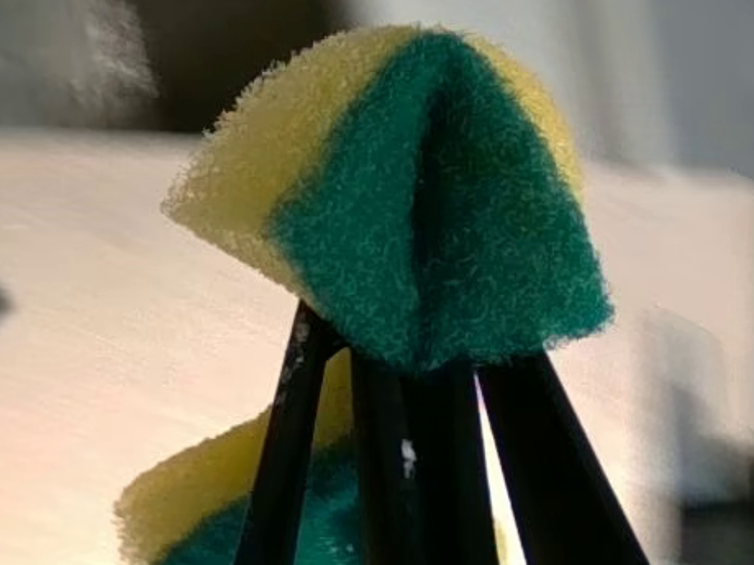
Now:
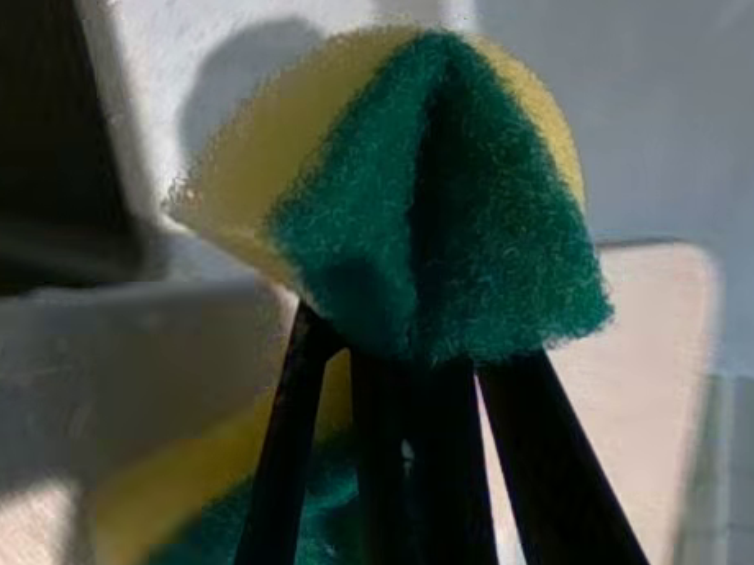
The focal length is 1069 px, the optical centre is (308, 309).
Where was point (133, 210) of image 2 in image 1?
hidden
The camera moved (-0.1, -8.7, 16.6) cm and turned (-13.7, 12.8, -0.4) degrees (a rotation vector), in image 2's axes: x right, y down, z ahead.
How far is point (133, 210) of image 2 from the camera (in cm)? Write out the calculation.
Same point in image 1: hidden, so can't triangulate
Depth ≈ 43.0 cm
